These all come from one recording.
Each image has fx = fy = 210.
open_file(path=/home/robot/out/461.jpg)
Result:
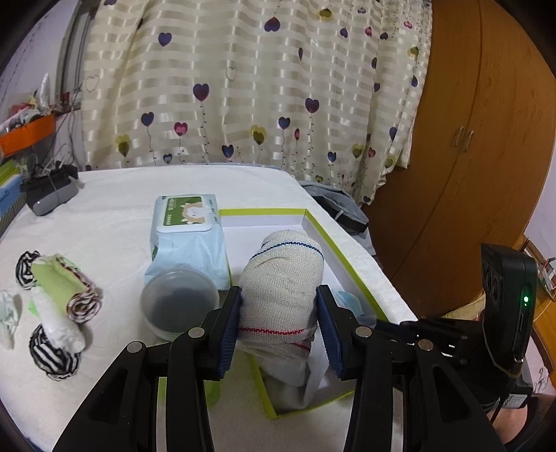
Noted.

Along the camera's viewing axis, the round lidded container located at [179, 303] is 160 mm out.
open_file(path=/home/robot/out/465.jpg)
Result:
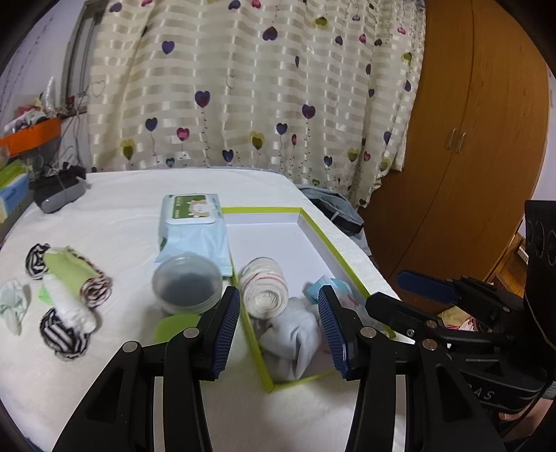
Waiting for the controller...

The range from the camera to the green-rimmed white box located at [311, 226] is 370 mm.
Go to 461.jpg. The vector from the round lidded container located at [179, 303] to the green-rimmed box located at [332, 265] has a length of 217 mm.
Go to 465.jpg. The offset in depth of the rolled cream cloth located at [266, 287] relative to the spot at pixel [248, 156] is -588 mm.
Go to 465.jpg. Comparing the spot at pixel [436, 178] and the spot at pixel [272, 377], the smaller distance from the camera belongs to the spot at pixel [272, 377].
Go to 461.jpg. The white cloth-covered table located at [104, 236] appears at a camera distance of 258 mm.
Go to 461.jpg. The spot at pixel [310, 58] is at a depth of 599 mm.
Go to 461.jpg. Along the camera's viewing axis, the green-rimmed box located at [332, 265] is 304 mm out.
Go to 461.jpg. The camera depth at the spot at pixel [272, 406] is 121 mm.
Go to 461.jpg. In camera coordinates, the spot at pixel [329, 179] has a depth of 935 mm.
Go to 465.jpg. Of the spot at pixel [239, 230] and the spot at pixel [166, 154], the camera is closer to the spot at pixel [239, 230].
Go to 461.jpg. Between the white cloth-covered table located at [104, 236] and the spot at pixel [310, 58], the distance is 854 mm.
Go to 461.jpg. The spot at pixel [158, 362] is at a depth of 60 mm.
